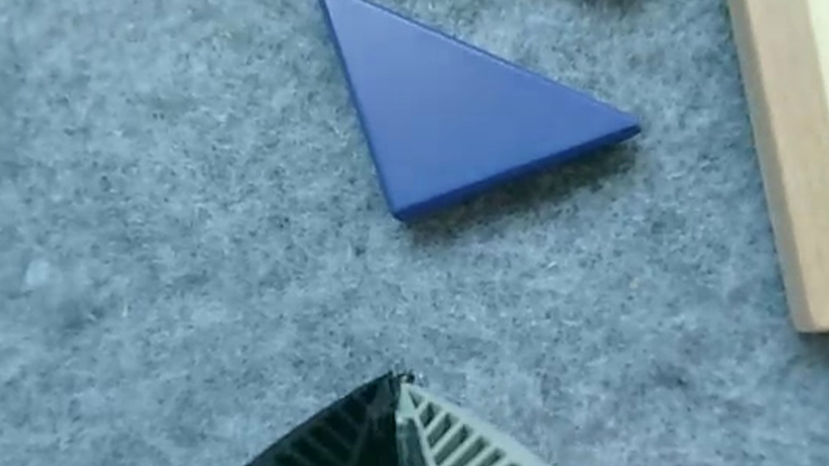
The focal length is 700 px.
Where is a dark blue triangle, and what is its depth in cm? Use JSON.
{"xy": [454, 109], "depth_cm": 12.5}
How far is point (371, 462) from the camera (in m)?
0.11
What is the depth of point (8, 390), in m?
0.14
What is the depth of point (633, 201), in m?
0.13
